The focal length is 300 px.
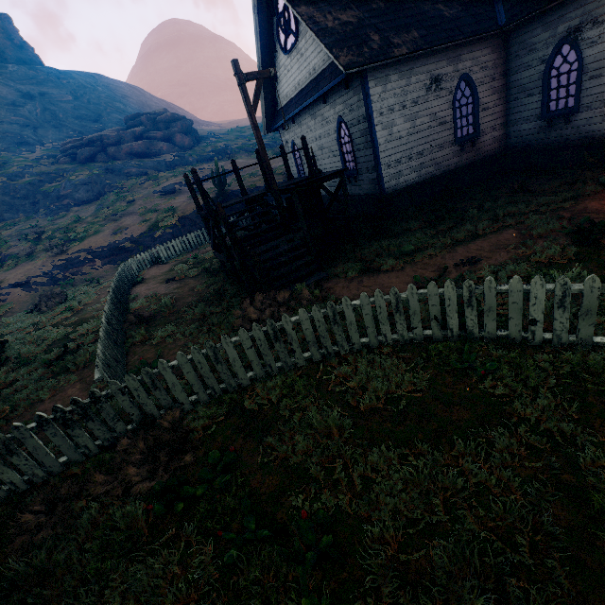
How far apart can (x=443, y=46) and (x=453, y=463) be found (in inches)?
487

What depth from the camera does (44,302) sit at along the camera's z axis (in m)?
15.1

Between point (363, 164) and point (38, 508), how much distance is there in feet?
40.9

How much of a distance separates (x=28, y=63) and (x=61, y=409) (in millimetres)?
85063

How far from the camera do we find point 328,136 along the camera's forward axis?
43.6ft

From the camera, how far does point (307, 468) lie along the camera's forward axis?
136 inches

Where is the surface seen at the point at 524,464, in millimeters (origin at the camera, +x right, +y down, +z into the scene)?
(2100, 1536, 2865)

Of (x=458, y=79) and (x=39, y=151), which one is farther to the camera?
(x=39, y=151)

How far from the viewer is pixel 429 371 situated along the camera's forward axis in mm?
4219

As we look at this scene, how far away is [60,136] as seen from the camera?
47531mm

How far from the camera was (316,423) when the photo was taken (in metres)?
3.66

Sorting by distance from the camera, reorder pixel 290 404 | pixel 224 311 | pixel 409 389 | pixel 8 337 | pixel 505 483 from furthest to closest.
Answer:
pixel 8 337 > pixel 224 311 > pixel 290 404 > pixel 409 389 > pixel 505 483

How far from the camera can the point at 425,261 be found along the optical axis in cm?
741

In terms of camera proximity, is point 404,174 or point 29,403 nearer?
point 29,403

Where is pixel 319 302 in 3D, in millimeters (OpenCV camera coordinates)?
(365, -10, 6668)

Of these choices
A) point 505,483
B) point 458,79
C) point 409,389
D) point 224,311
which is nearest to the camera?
point 505,483

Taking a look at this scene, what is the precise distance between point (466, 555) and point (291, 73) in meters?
17.3

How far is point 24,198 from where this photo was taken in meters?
32.8

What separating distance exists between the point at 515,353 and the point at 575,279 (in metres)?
1.97

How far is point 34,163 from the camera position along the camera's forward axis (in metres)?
38.6

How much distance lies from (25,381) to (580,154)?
1815 cm

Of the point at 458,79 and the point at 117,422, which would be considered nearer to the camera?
the point at 117,422

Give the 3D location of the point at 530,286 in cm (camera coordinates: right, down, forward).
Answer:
(284, -19, 376)
